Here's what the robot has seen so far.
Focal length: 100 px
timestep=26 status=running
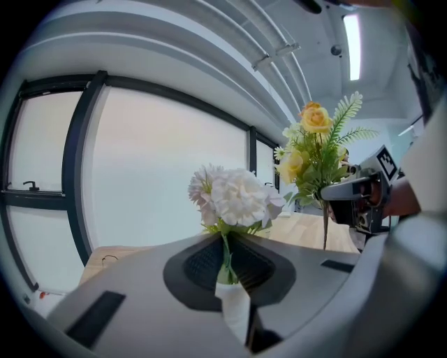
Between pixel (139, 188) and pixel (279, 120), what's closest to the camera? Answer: pixel (139, 188)
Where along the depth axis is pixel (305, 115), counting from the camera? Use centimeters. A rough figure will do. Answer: 12 cm
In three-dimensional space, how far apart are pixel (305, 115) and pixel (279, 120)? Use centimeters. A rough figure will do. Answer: 169 cm
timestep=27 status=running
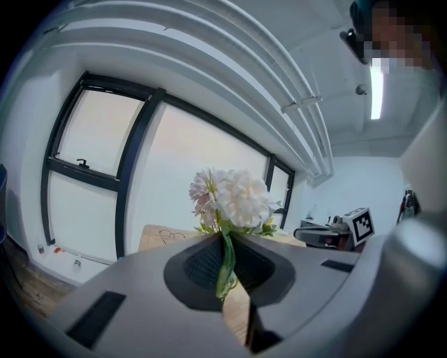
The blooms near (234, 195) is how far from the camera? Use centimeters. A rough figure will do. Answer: 11 cm
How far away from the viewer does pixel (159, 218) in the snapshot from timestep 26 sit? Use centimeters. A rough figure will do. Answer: 67 cm
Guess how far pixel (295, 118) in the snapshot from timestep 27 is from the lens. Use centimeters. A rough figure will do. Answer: 93 cm
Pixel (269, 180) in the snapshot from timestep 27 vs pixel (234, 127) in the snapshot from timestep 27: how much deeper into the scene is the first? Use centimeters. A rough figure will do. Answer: 41 cm
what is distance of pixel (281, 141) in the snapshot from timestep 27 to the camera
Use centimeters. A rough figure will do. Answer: 122 cm
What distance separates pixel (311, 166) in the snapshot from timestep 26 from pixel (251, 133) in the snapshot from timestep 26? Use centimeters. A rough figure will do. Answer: 134 cm
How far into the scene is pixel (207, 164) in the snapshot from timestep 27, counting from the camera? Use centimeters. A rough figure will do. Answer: 107 cm
